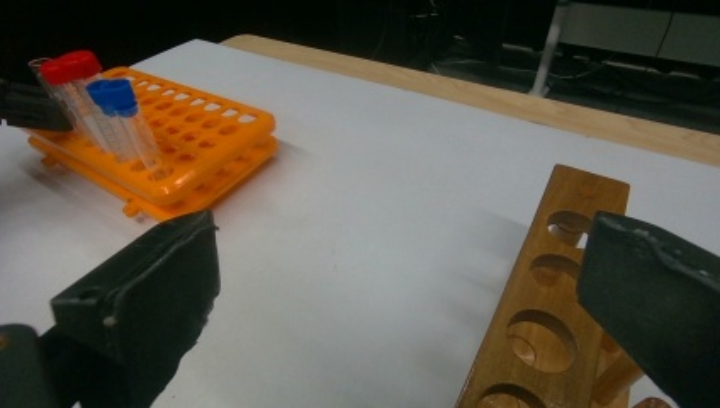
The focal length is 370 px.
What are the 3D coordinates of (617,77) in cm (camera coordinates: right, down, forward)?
(121.0, -59.1, 171.7)

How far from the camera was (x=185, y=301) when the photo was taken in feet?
0.234

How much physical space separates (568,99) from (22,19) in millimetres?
1829

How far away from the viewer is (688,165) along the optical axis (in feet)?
1.039

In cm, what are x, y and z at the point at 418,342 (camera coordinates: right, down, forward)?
(3.5, 8.2, 21.6)

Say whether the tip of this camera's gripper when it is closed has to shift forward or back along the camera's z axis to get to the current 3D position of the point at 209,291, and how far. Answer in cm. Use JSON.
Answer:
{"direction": "back", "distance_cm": 3.3}

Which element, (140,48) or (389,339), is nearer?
(389,339)

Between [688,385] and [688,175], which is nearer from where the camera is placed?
[688,385]

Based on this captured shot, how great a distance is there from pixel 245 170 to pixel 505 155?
23.5 cm

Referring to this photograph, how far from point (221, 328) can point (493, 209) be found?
21.4 cm

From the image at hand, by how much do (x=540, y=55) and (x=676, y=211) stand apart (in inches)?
77.54

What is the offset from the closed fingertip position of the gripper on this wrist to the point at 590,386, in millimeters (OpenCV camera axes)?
(63, 51, 2)

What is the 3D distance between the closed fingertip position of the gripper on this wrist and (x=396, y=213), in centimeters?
18.4

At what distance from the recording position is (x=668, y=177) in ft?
1.008

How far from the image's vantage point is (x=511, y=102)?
1.475ft

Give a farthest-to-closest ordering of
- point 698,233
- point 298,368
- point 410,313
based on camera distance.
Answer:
point 698,233 > point 410,313 > point 298,368

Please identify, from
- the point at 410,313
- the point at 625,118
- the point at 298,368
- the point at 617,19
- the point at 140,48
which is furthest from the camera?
the point at 617,19

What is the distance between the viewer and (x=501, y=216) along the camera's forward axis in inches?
11.23

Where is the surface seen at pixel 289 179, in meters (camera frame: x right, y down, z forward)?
(-0.063, -0.022, 0.333)

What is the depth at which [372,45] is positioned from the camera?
155.6cm

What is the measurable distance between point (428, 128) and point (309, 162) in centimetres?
12.9

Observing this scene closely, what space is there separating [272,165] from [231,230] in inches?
3.30

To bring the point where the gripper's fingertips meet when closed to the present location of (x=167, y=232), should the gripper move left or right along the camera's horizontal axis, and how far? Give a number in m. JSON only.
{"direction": "left", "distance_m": 0.047}

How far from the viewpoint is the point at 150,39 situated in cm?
108.3

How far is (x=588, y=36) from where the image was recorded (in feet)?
4.641

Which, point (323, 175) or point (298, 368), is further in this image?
point (323, 175)

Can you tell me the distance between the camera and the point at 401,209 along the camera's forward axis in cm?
29.7
